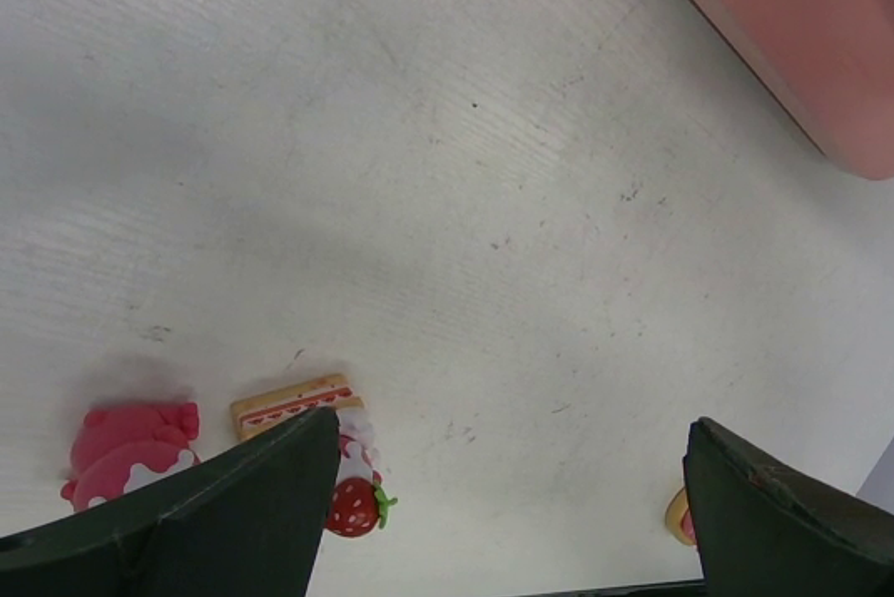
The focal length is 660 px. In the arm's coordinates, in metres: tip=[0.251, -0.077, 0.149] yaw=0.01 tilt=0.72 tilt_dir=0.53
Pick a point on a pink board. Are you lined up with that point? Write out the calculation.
Pink board: at (859, 34)
Going straight down, the gripper lands at: (299, 241)
Gap right in the picture ≈ 0.293 m
Gap up in the picture ≈ 0.056 m
Picture right, in the arm's axes = (cos(yaw), sin(yaw)) = (cos(0.01), sin(0.01)) = (1.000, 0.010)
Picture up, in the arm's axes = (-sin(yaw), cos(yaw)) = (-0.010, 1.000)
Move = gap right × picture right + gap up × picture up = 0.293 × (1.000, 0.010) + 0.056 × (-0.010, 1.000) = (0.292, 0.059) m
New position = tip + move = (0.251, -0.077) + (0.292, 0.059) = (0.543, -0.018) m
Length of the move = √(0.292² + 0.059²) = 0.298 m
Lined up (within 0.02 m)? 0.298 ≥ 0.02, so no
